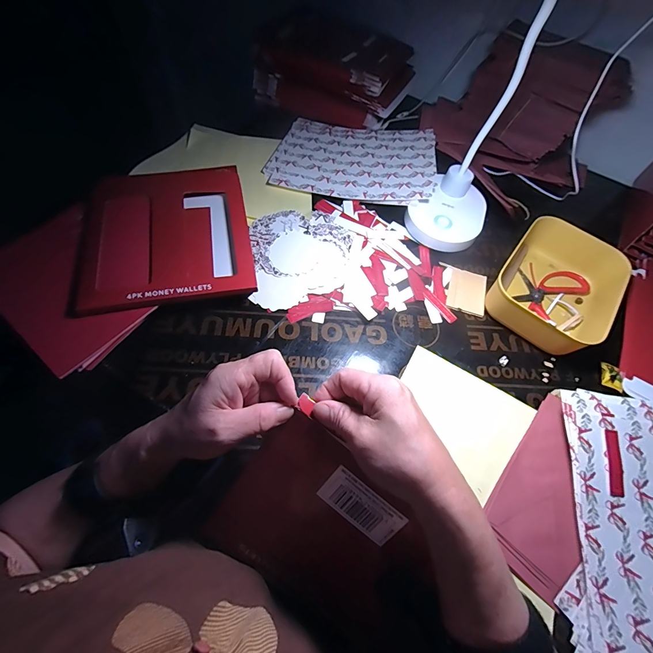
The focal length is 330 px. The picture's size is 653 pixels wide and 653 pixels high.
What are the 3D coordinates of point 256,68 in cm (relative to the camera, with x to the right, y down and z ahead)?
(-13.8, -51.0, 65.2)

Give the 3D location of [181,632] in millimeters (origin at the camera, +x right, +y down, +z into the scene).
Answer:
(-94, 198, 213)

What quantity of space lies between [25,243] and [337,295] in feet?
1.246

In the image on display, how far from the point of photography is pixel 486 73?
22.12 inches

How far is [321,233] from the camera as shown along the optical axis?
0.486 m

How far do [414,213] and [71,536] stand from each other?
0.557m

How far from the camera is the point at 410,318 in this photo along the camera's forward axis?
441 mm

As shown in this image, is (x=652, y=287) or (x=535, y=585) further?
(x=652, y=287)

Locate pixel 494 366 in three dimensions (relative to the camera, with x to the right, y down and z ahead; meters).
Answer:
(0.213, 0.051, 0.417)

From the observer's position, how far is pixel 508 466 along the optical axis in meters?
0.351

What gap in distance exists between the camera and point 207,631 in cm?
23.0

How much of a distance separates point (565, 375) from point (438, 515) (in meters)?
0.319

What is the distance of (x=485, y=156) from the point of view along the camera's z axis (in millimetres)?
606

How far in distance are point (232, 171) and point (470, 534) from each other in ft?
1.685

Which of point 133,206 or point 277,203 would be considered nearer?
point 133,206

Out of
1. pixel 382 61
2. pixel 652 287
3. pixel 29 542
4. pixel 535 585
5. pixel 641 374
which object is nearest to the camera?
pixel 29 542

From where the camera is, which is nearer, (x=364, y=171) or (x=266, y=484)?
(x=266, y=484)

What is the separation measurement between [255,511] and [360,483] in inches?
5.42

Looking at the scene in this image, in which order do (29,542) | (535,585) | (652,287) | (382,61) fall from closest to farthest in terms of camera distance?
(29,542), (535,585), (652,287), (382,61)

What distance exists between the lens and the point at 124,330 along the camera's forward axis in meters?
0.365

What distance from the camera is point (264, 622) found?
247 mm

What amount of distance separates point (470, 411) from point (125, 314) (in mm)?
411

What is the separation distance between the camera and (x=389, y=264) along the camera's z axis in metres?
0.477
